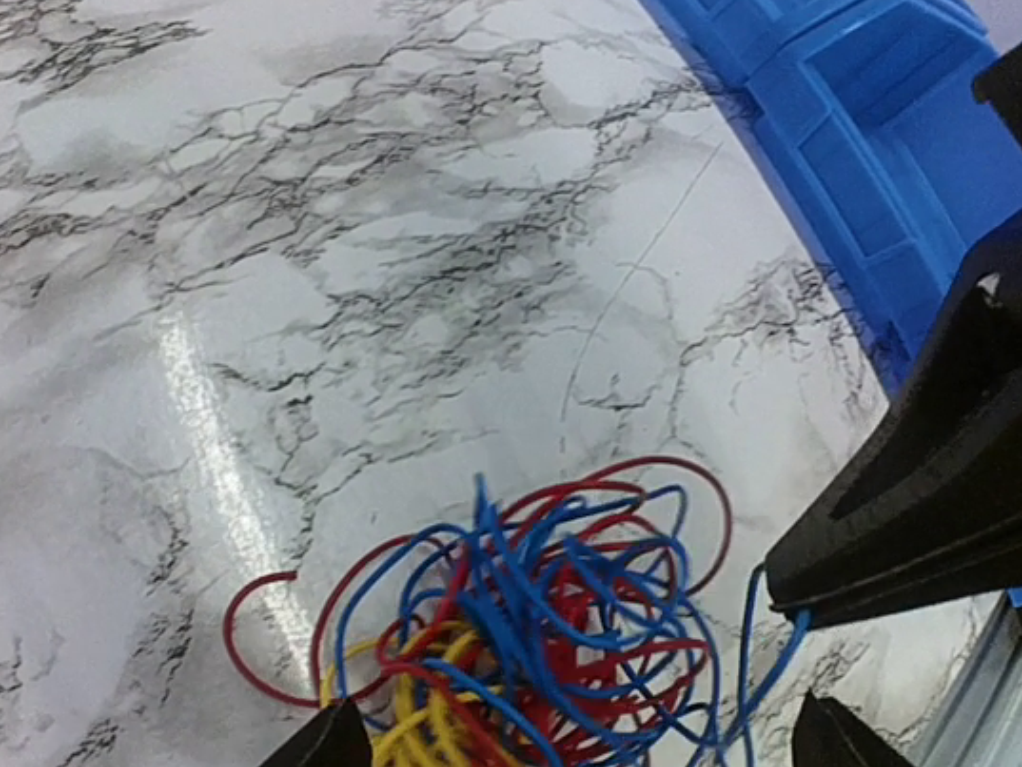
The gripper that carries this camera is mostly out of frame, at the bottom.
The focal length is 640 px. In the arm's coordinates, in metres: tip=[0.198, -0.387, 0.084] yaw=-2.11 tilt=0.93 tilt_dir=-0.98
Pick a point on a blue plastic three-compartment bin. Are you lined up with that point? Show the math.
Blue plastic three-compartment bin: pixel (853, 46)
Going straight down, the gripper lands at: (478, 715)
Offset right in the image ≈ 0.162 m
Offset up in the image ≈ 0.283 m
Image right, in the arm's axes = (cos(yaw), sin(yaw)) = (cos(-2.11), sin(-2.11)) = (-0.513, -0.858)
Image up, in the arm's axes = (-sin(yaw), cos(yaw)) = (0.858, -0.513)
Move = offset right * image right + offset up * image up = 0.162 * (-0.513, -0.858) + 0.283 * (0.858, -0.513) = (0.160, -0.284) m
New position = tip + move = (0.198, -0.387) + (0.160, -0.284) = (0.358, -0.671) m
Length of the move = sqrt(0.160^2 + (-0.284)^2) = 0.326 m
Lined up (within 0.02 m)? 0.326 >= 0.02, so no
